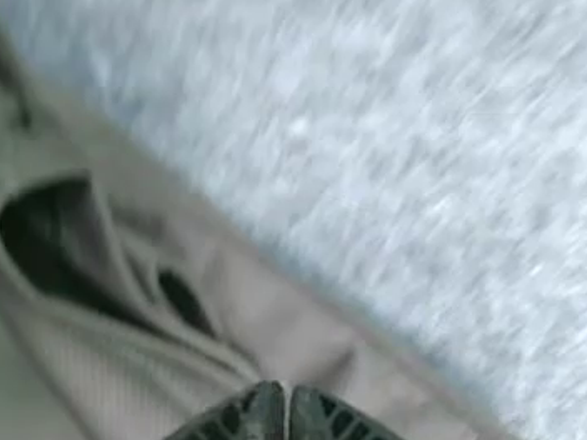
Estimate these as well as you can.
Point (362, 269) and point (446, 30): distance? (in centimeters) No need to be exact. They're about 6 centimeters apart.
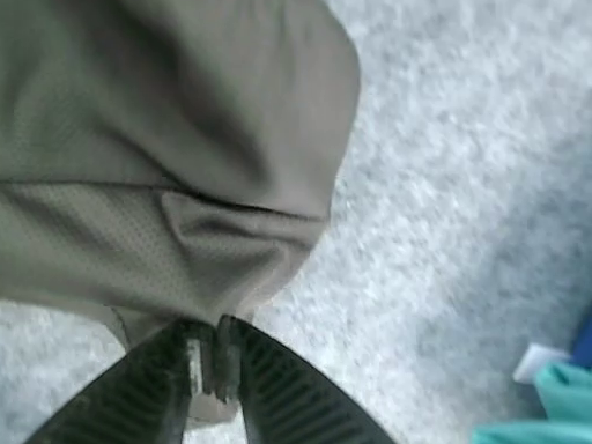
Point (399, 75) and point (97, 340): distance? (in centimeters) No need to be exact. They're about 12 centimeters apart.
